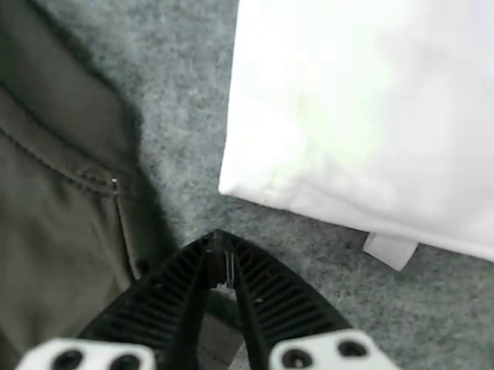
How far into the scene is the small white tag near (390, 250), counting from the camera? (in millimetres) 114
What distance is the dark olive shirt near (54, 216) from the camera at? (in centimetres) 10.1
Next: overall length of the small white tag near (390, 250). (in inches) 0.6
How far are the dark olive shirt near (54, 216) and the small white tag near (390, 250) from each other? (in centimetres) 10.3
